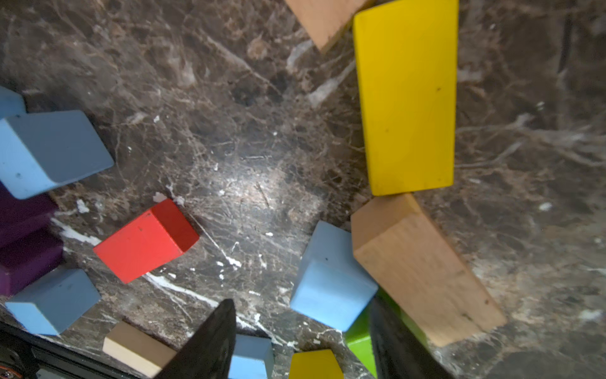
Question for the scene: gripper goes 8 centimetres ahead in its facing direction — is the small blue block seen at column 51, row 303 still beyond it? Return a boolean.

false

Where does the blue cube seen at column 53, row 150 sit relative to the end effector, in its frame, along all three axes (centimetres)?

The end effector reaches the blue cube seen at column 53, row 150 with its fingertips after moving 11.6 centimetres to the left, 5.8 centimetres up and 3.1 centimetres forward.

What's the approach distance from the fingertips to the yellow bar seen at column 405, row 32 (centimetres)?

The remaining forward travel before the fingers are even with the yellow bar seen at column 405, row 32 is 1.8 centimetres.

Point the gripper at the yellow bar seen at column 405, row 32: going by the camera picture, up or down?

In my own camera frame, to point at the yellow bar seen at column 405, row 32 I have to go up.

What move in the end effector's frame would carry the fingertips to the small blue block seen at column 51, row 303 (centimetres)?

In the end effector's own frame, reaching the small blue block seen at column 51, row 303 takes a move of 17.5 centimetres to the left, 4.5 centimetres down and 3.5 centimetres forward.

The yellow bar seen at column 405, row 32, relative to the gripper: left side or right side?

Compared with the jaws, the yellow bar seen at column 405, row 32 is off to the right.

